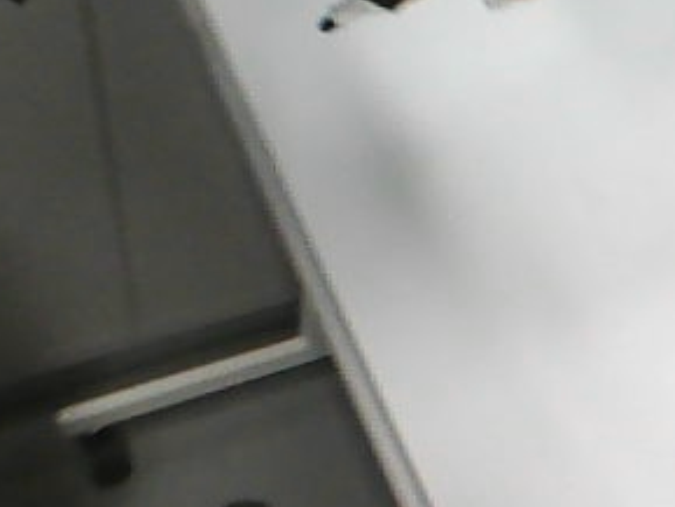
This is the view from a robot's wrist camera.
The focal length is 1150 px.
Relative to the camera, the spot at (283,501) sits at a depth of 1418 millimetres.
Looking at the spot at (552,365) and the spot at (241,129), the one further back is the spot at (241,129).
The distance from the camera to the spot at (309,61) is 688 millimetres.
Between the spot at (279,113) and the spot at (589,239), the object deeper in the scene is the spot at (279,113).
The spot at (519,251) sits 529 millimetres from the camera.
The actual distance between the spot at (241,129) and the spot at (309,61) is close to 75 millimetres.
